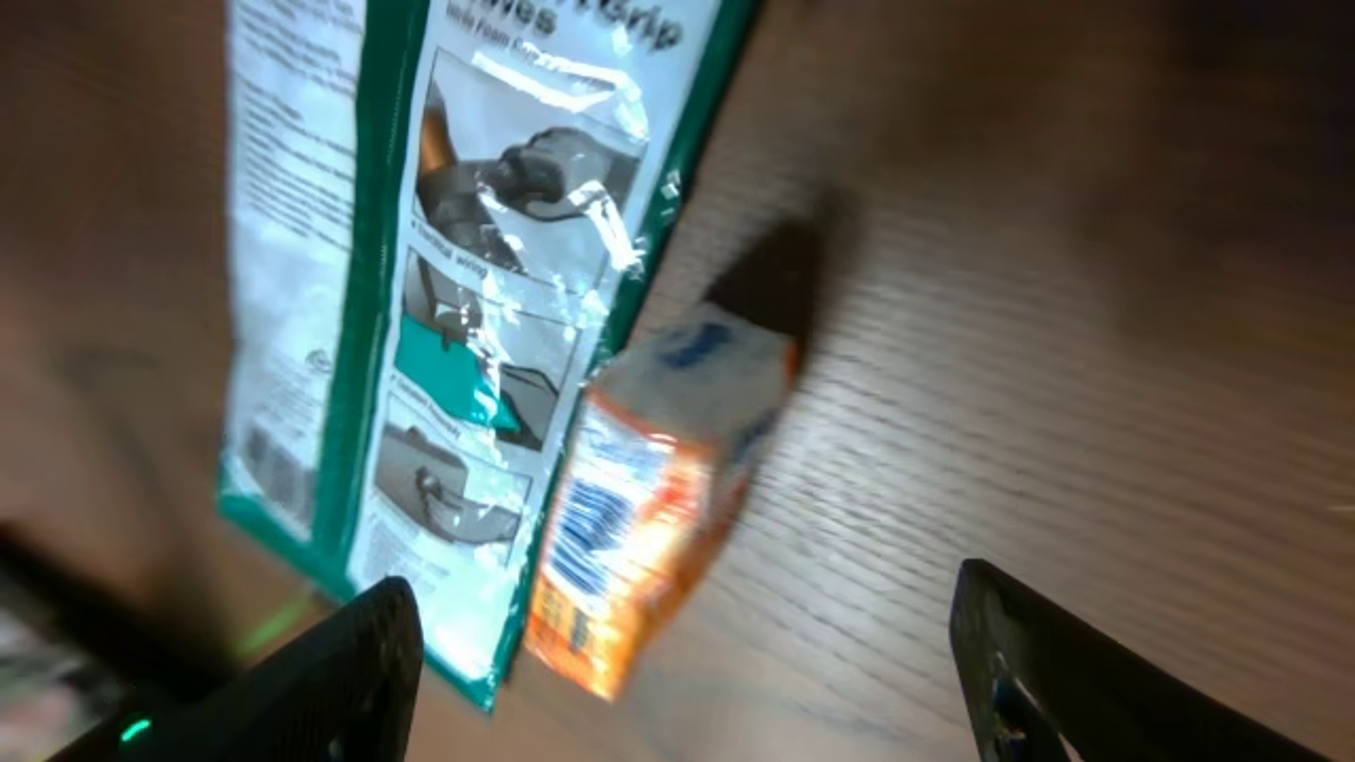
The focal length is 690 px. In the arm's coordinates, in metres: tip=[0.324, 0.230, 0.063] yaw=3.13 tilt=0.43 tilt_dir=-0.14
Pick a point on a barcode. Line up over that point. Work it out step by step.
Barcode: at (284, 477)
Where the gripper would land: (810, 419)
Offset right in the image ≈ -0.181 m
Offset up in the image ≈ -0.055 m
Image right, in the arm's axes = (cos(yaw), sin(yaw)) = (cos(3.13), sin(3.13)) = (-1.000, 0.012)
Image up, in the arm's axes = (-sin(yaw), cos(yaw)) = (-0.012, -1.000)
Move = offset right × image right + offset up × image up = -0.181 × (-1.000, 0.012) + (-0.055) × (-0.012, -1.000) = (0.182, 0.053) m
Goal = tip + move = (0.324, 0.230) + (0.182, 0.053) = (0.506, 0.283) m
Length of the move = √(0.182² + 0.053²) = 0.190 m
Lined up to begin with (within 0.02 m)? 0.190 ≥ 0.02, so no
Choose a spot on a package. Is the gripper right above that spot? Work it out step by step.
Package: at (468, 134)
Where the gripper would land: (810, 419)
Offset right in the image ≈ -0.075 m
Offset up in the image ≈ 0.061 m
Image right, in the arm's axes = (cos(yaw), sin(yaw)) = (cos(3.13), sin(3.13)) = (-1.000, 0.012)
Image up, in the arm's axes = (-sin(yaw), cos(yaw)) = (-0.012, -1.000)
Move = offset right × image right + offset up × image up = -0.075 × (-1.000, 0.012) + 0.061 × (-0.012, -1.000) = (0.074, -0.062) m
Goal = tip + move = (0.324, 0.230) + (0.074, -0.062) = (0.398, 0.168) m
Length of the move = √(0.074² + (-0.062)²) = 0.097 m
Lined up (within 0.02 m)? 0.097 ≥ 0.02, so no
